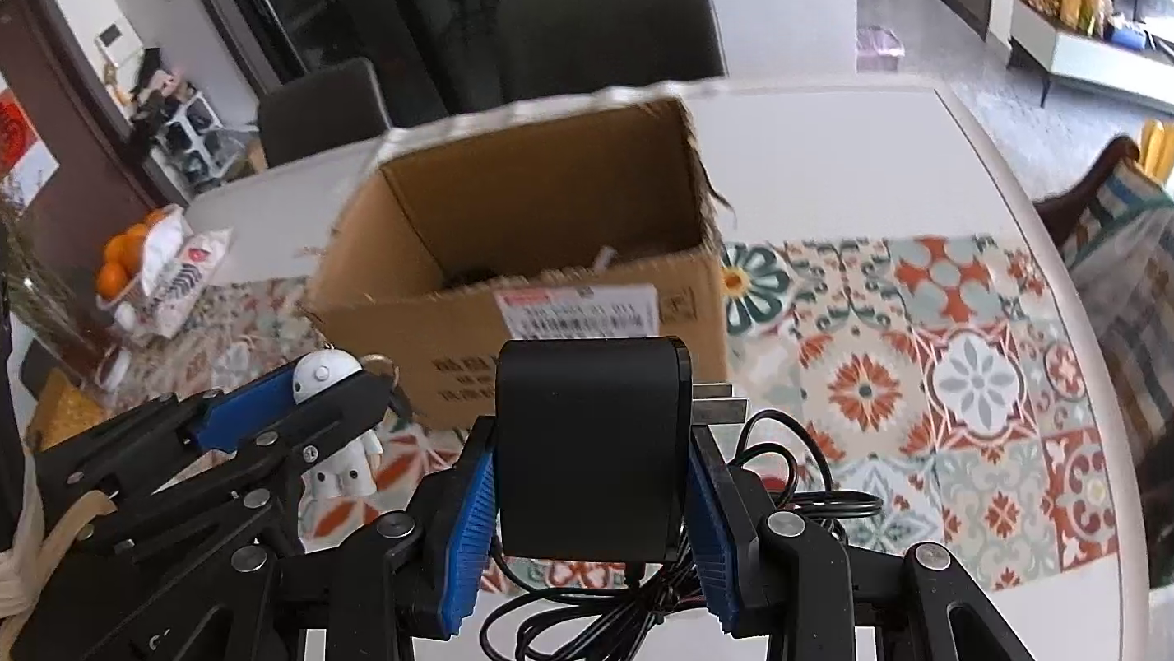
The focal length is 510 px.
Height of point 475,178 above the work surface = 12 centimetres
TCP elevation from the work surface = 20 centimetres
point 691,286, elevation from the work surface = 14 centimetres
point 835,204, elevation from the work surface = 0 centimetres
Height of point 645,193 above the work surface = 8 centimetres
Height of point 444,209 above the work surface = 10 centimetres
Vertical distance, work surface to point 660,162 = 11 centimetres
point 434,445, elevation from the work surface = 0 centimetres
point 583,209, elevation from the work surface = 7 centimetres
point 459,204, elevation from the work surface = 10 centimetres
